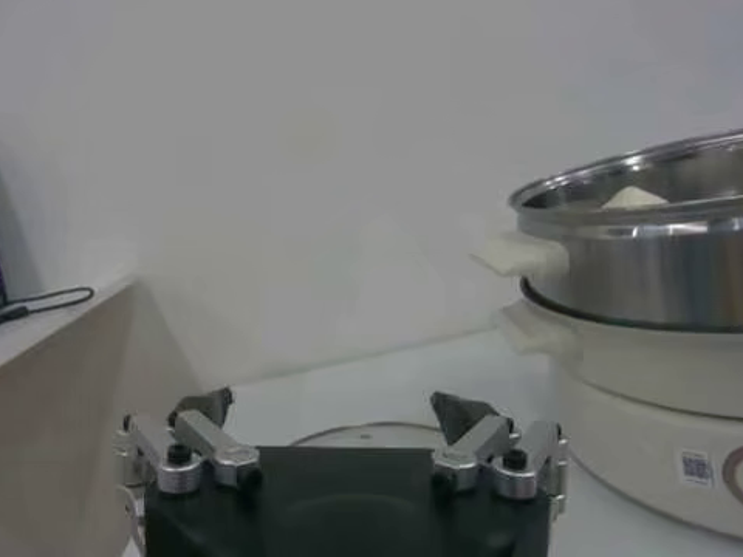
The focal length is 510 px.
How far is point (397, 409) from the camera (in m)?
0.579
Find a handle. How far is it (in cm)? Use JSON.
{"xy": [516, 252], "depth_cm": 36.5}
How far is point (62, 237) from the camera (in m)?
0.734
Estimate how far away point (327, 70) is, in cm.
65.9
